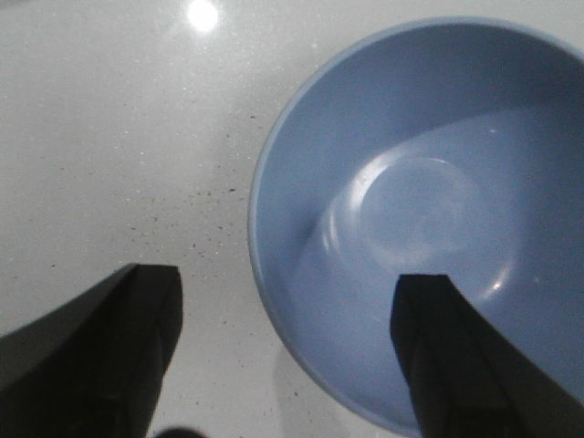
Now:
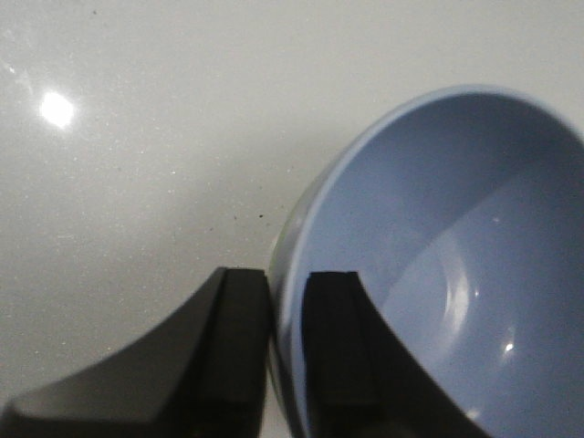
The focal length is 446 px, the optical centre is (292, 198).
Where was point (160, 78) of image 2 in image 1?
out of view
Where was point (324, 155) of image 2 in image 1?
out of view
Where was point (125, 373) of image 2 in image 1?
on the gripper
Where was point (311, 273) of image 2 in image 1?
on the gripper
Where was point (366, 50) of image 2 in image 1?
out of view
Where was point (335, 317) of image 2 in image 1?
on the gripper
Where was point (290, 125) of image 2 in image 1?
out of view
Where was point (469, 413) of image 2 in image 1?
out of view
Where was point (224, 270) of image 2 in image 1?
on the gripper
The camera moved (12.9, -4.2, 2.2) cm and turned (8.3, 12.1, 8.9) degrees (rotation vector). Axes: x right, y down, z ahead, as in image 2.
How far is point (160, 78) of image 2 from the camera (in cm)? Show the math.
Same point in image 1: out of view, so can't triangulate
Estimated depth ≈ 21.4 cm
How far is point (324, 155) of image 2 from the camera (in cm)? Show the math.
Same point in image 1: out of view, so can't triangulate
Estimated depth ≈ 21.5 cm
